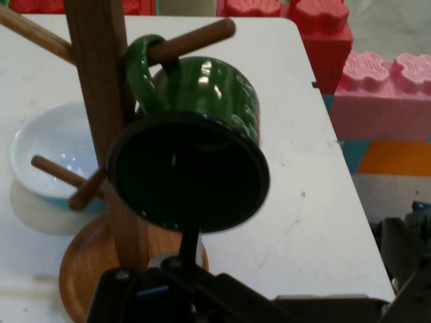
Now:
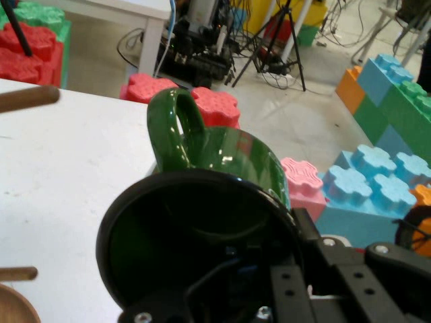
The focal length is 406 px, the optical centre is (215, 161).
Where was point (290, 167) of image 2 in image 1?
[408, 63]
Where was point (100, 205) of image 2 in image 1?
hidden
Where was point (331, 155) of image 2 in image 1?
out of view
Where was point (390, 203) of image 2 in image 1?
out of view
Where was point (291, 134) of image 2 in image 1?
[400, 25]
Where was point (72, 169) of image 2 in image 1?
hidden
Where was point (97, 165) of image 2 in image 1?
hidden
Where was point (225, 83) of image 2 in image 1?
out of view
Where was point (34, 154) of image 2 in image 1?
hidden
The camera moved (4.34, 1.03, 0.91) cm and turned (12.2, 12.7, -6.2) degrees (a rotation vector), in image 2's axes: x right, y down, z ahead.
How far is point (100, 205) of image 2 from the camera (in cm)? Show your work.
Match in image 1: hidden, so can't triangulate
Estimated depth ~ 56.6 cm
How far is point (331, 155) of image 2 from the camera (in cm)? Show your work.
Match in image 1: out of view, so can't triangulate
Estimated depth ~ 194.4 cm
